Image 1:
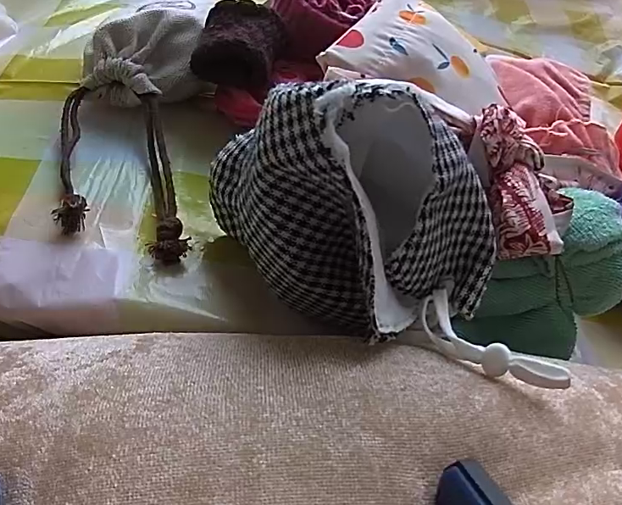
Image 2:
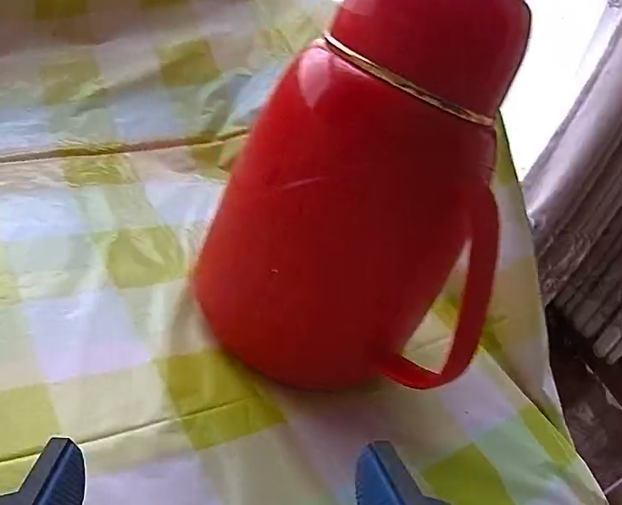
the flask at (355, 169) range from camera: 0.218 m
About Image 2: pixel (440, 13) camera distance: 0.200 m
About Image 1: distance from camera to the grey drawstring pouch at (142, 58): 0.248 m
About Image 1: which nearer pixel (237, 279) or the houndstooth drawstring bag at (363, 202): the houndstooth drawstring bag at (363, 202)
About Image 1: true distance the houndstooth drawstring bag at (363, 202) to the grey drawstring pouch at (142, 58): 0.175 m
